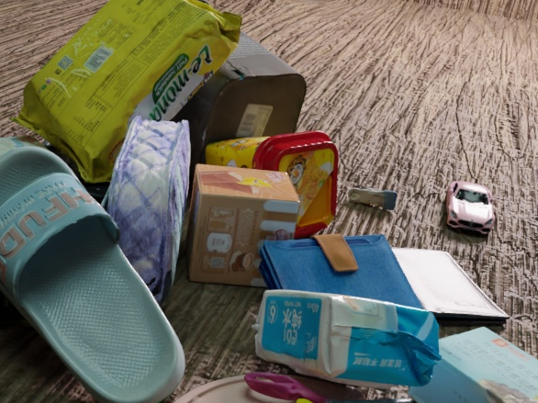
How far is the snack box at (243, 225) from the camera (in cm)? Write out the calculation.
Opposite edges: (243, 168), (243, 286)
Actual size ≈ 11.5 cm
Size in the image = 286 − 168 = 118 px
Focal length ≈ 840 px
Distance = focal length × actual size ÷ size in the image = 840 × 11.5 ÷ 118 = 81.9 cm
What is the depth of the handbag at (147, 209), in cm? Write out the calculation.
Opposite edges: (183, 120), (156, 301)
Actual size ≈ 17.2 cm
Size in the image = √((183 − 156)² + (301 − 120)²) = 183 px
Distance = focal length × actual size ÷ size in the image = 840 × 17.2 ÷ 183 = 79.0 cm
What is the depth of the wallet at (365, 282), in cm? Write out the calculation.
Opposite edges: (260, 268), (413, 289)
Actual size ≈ 14.0 cm
Size in the image = √((413 − 260)² + (289 − 268)²) = 154 px
Distance = focal length × actual size ÷ size in the image = 840 × 14.0 ÷ 154 = 76.4 cm
